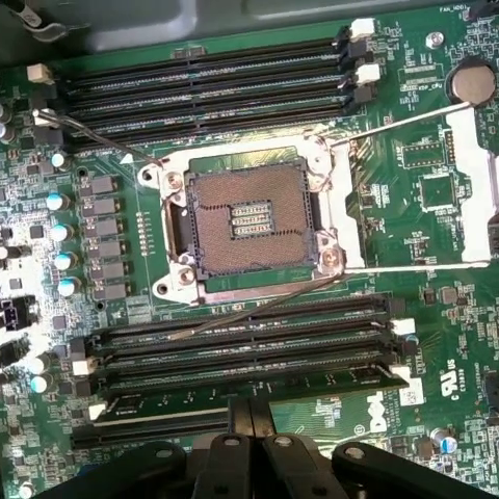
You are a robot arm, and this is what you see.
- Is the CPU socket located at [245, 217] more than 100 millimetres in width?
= no
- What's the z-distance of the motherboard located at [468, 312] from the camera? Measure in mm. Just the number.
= 200
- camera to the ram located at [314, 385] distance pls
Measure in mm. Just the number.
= 185
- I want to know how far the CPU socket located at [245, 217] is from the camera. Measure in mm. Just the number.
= 201
